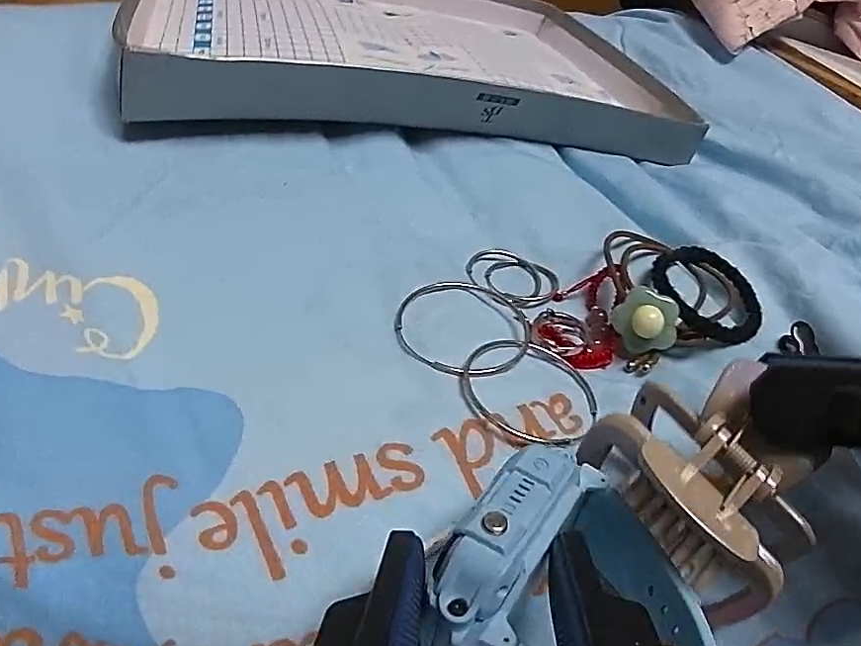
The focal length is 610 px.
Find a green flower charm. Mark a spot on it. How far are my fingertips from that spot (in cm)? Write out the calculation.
Where the fingertips would meet: at (484, 553), depth ≈ 13.1 cm
Green flower charm: at (645, 320), depth ≈ 20.6 cm
Forward = object depth - fingertip depth = 20.6 - 13.1 = 7.5 cm
Right of the fingertips ≈ 5.6 cm
Down from the fingertips ≈ -6.1 cm
Total distance = sqrt(forward^2 + right^2 + down^2) = sqrt(7.5^2 + 5.6^2 + (-6.1)^2) = 11.2 cm
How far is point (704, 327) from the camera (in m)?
0.21
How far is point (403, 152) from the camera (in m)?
0.28
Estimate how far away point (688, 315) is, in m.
0.21
